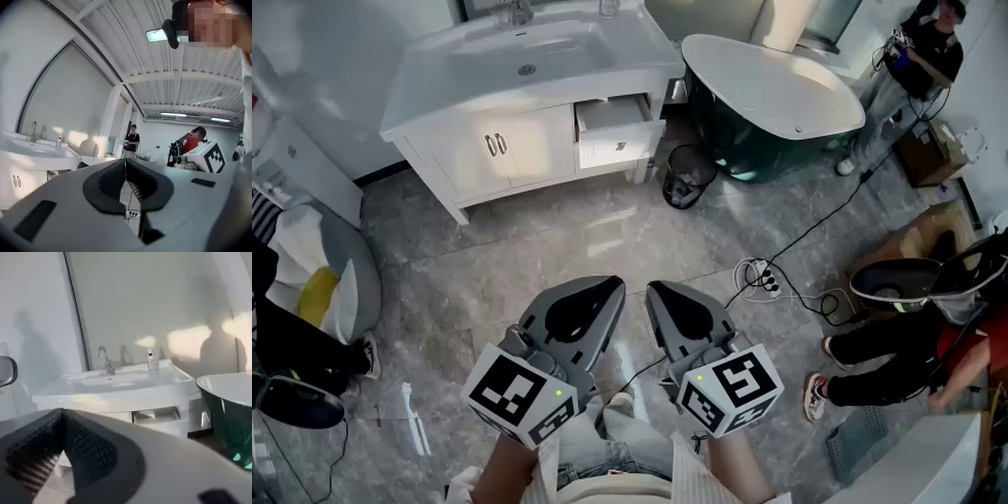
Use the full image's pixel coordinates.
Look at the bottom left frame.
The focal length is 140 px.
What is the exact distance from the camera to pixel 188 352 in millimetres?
1314

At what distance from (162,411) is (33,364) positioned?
117.6cm

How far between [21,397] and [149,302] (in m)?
1.617

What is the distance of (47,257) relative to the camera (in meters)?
0.894

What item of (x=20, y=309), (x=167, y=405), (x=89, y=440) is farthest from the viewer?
(x=20, y=309)

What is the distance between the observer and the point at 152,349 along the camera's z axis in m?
1.301

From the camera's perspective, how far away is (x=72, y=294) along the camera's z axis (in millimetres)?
1111

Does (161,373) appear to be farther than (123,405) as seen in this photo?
Yes

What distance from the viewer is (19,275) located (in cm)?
92.1

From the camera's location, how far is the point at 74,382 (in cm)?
112.0

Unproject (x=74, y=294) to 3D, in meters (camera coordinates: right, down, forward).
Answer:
(-0.451, -0.797, 1.146)

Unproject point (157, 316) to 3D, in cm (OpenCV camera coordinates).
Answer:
(30.0, -51.2, 122.8)

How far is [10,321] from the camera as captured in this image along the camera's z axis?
3.490 feet

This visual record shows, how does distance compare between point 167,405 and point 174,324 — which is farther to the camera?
point 174,324

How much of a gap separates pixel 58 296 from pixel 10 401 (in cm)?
126.9

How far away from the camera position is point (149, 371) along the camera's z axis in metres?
1.136

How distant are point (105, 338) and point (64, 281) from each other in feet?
2.148

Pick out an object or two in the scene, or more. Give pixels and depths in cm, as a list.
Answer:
- drawer [154, 417]: 94.1 cm
- sink [115, 382]: 111.8 cm
